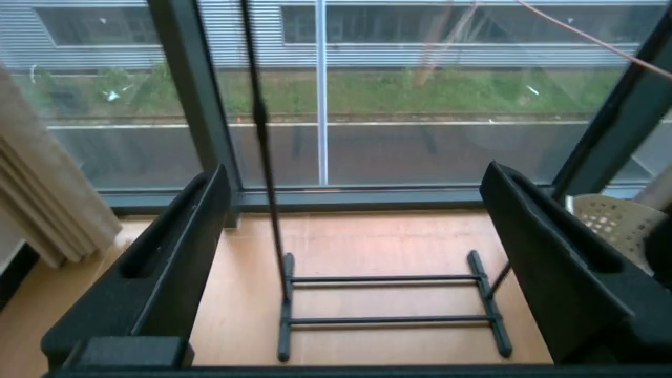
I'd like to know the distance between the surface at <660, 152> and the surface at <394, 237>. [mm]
1221
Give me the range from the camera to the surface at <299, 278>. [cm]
129.0
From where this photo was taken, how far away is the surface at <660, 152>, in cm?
146.9
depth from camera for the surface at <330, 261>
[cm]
137.4
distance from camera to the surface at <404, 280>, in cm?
130.4
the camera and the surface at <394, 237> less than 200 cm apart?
Yes.
